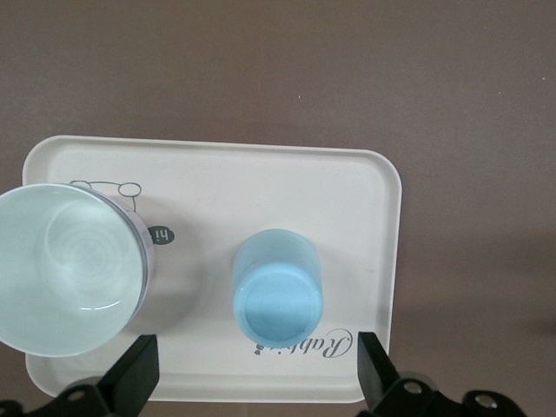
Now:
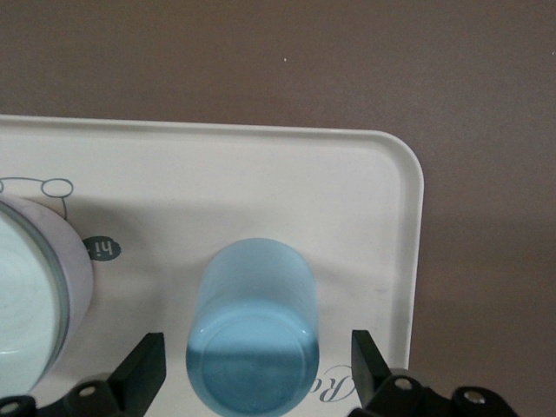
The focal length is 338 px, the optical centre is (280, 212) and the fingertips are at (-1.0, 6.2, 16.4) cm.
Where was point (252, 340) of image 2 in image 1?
[279, 290]
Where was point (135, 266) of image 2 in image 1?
[185, 248]
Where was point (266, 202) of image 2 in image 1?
[283, 202]
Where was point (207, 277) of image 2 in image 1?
[240, 255]
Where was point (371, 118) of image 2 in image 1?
[362, 140]
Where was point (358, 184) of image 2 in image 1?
[352, 189]
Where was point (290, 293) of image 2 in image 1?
[303, 262]
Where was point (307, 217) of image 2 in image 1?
[314, 214]
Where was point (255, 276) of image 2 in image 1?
[279, 251]
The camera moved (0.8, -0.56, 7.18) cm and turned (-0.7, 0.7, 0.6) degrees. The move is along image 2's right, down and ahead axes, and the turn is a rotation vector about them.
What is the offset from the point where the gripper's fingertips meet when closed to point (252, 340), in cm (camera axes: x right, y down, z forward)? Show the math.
Match in image 1: (279, 290)
Lens distortion: small
With the camera's turn undone = (279, 290) rotated by (0.7, -0.7, -0.6) degrees = (276, 286)
Shift in y = 286 - 340 = -54 px
Pixels from centre = 286 - 212 = 74 px
Depth = (focal length * move down - pixels from centre * move ahead) / shift = (338 * (-0.56) - 74 * 7.18) / (-54) = (-189.28 - 531.32) / (-54) = -720.6 / (-54) = 13.3 cm
Right of the camera = (x - centre x) * depth / focal length = (252 - 280) * 13.3 / 338 = -1.1 cm
Down from the camera = (y - centre y) * depth / focal length = (340 - 212) * 13.3 / 338 = 5.0 cm
Offset = (right, down, depth) - fingertips = (-1.1, 5.0, 13.3) - (-1.0, 6.2, 16.4) = (-0.1, -1.2, -3.1) cm
Is that point where the fingertips would close? maybe
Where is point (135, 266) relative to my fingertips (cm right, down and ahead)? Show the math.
Match in image 1: (185, 248)
Lens distortion: small
With the camera's turn undone = (185, 248) rotated by (0.7, -0.7, -0.6) degrees = (181, 245)
Shift in x = 181 - 135 = 46 px
Pixels from centre = 181 - 280 = -99 px
Depth = (focal length * move right - pixels from centre * move ahead) / shift = (338 * 0.8 - (-99) * 7.18) / 46 = (270.4 - (-710.82)) / 46 = 981.22 / 46 = 21.3 cm
Right of the camera = (x - centre x) * depth / focal length = (135 - 280) * 21.3 / 338 = -9.1 cm
Down from the camera = (y - centre y) * depth / focal length = (266 - 212) * 21.3 / 338 = 3.4 cm
Offset = (right, down, depth) - fingertips = (-9.1, 3.4, 21.3) - (-1.0, 6.2, 16.4) = (-8.1, -2.8, 4.9) cm
Is that point where the fingertips would close? no
